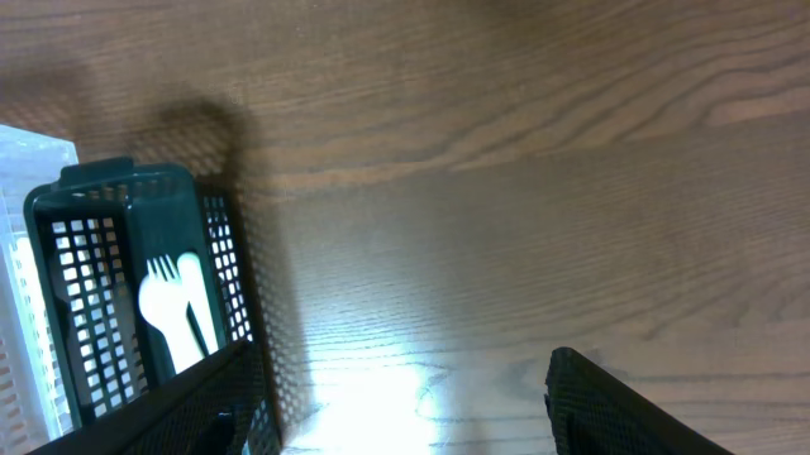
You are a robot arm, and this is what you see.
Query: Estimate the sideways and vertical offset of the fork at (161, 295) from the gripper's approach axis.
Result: left 21.9 centimeters, down 14.0 centimeters
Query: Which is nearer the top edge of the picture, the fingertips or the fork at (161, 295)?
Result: the fork at (161, 295)
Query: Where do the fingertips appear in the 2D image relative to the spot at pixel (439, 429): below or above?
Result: above
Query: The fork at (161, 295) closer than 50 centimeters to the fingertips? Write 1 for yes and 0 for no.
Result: 1
